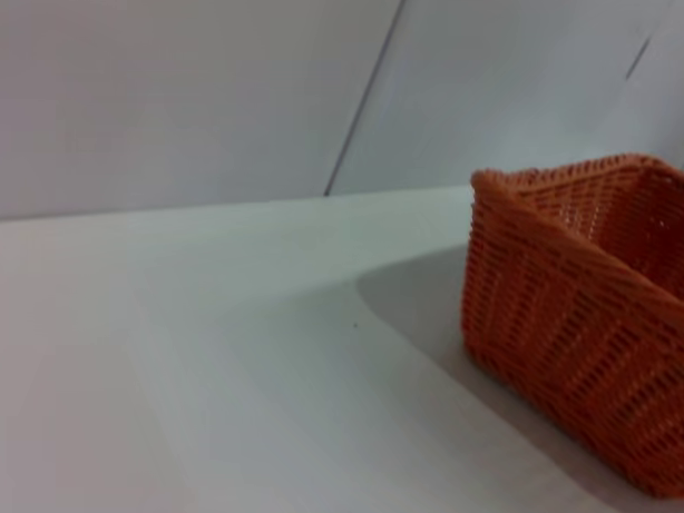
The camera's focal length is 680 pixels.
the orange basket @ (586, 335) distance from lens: 31.2 cm.
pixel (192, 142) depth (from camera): 38.4 cm.
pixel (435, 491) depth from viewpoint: 28.2 cm.
